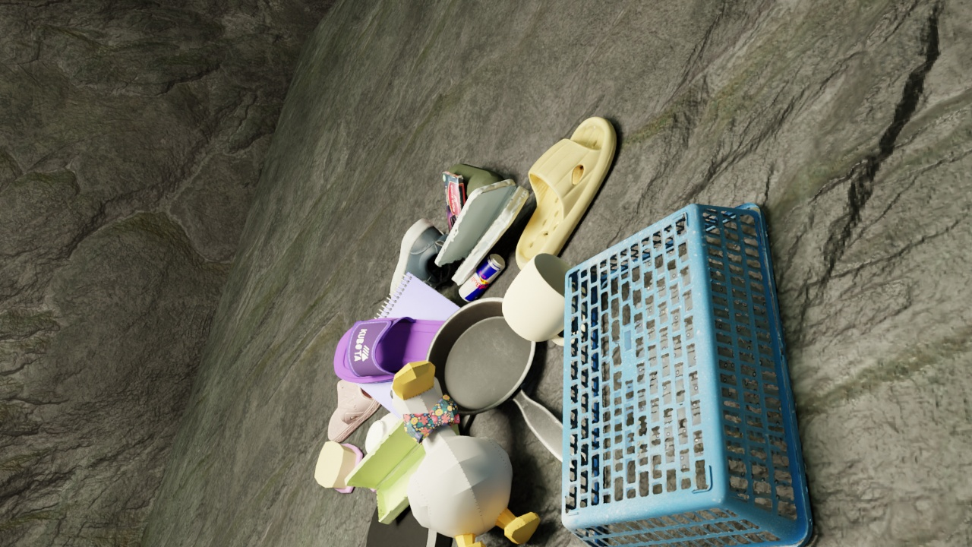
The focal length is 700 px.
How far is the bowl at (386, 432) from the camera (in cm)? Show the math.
Edges: (365, 444), (402, 419)
Real span ≈ 7.7 cm
Apparent span = √((402 − 365)² + (444 − 419)²) = 45 px
Depth = focal length × real span ÷ apparent span = 700 × 7.7 ÷ 45 = 119.8 cm
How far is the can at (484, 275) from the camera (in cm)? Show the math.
Edges: (502, 257), (462, 299)
Real span ≈ 9.7 cm
Apparent span = √((502 − 462)² + (299 − 257)²) = 58 px
Depth = focal length × real span ÷ apparent span = 700 × 9.7 ÷ 58 = 117.1 cm
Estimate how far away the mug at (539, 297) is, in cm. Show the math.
Edges: (540, 253), (540, 342)
Real span ≈ 12.0 cm
Apparent span = 342 − 253 = 89 px
Depth = focal length × real span ÷ apparent span = 700 × 12.0 ÷ 89 = 94.4 cm
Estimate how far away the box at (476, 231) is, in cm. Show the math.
Edges: (522, 186), (452, 280)
Real span ≈ 19.2 cm
Apparent span = √((522 − 452)² + (280 − 186)²) = 117 px
Depth = focal length × real span ÷ apparent span = 700 × 19.2 ÷ 117 = 114.9 cm
